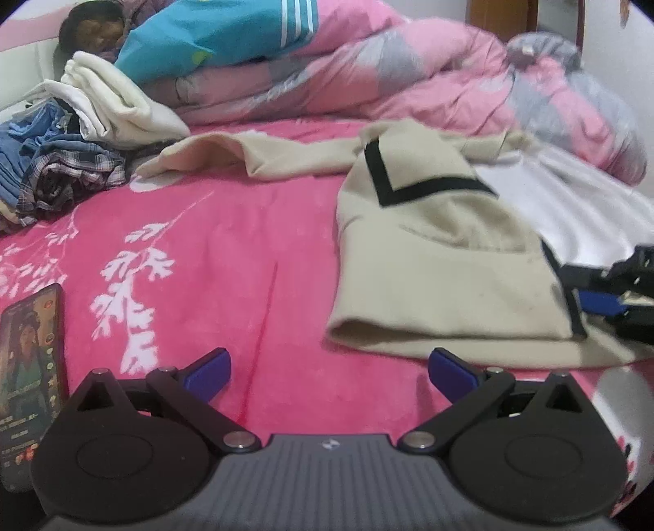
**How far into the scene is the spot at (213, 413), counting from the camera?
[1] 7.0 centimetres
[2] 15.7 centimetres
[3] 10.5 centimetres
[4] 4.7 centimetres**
1

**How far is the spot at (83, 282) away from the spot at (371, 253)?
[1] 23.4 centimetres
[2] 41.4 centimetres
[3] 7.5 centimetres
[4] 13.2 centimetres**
1

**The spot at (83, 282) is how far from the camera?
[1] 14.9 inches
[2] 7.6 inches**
2

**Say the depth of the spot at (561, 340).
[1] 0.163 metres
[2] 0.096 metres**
1

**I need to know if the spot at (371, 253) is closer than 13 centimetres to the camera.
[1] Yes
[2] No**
2

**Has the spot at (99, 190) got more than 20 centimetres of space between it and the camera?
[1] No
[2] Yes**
2

